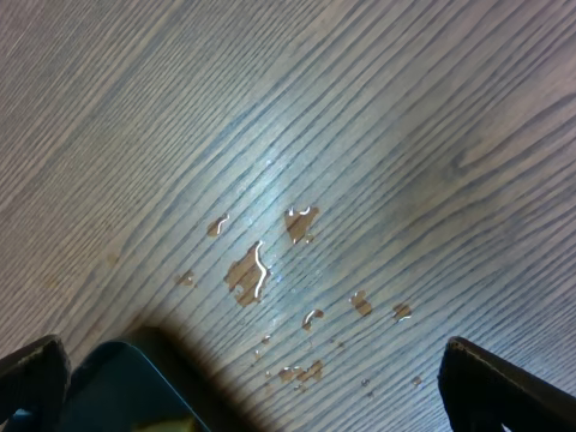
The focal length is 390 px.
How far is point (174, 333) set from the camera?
0.944 feet

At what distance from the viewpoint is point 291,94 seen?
0.852ft

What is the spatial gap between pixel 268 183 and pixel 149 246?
0.102m

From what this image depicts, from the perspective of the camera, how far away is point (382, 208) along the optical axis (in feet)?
0.848

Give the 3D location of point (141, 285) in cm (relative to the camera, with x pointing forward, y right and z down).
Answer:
(28.8, -11.2, 5.3)

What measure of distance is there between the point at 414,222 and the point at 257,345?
137 mm

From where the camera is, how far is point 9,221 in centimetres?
29.9

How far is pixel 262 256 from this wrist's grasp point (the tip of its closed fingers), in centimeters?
17.8

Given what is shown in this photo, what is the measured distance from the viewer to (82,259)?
0.293 metres

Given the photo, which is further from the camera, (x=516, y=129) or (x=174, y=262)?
(x=174, y=262)

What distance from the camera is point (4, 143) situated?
0.293 m

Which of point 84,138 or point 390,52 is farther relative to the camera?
point 84,138

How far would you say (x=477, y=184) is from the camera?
9.83 inches

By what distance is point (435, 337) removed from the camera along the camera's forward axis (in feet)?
0.858

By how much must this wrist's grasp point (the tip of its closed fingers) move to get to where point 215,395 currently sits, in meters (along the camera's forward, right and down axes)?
(0.190, -0.045, 0.099)

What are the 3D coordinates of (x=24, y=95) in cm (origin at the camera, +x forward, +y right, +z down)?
(28.7, -20.7, -9.5)

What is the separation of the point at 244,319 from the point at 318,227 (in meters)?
0.086

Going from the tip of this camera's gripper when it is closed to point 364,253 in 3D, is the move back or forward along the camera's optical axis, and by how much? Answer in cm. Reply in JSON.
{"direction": "forward", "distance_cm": 16.8}

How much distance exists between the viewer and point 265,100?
0.262 metres

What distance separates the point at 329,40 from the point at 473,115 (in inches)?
3.97

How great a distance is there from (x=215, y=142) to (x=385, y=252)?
137 millimetres

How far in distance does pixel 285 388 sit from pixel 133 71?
254 millimetres

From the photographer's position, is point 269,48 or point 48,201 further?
point 48,201

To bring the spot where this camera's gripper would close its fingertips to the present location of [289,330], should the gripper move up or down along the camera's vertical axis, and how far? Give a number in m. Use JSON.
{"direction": "down", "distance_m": 0.046}

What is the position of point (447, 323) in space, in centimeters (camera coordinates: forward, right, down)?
(26.0, 10.1, 6.9)
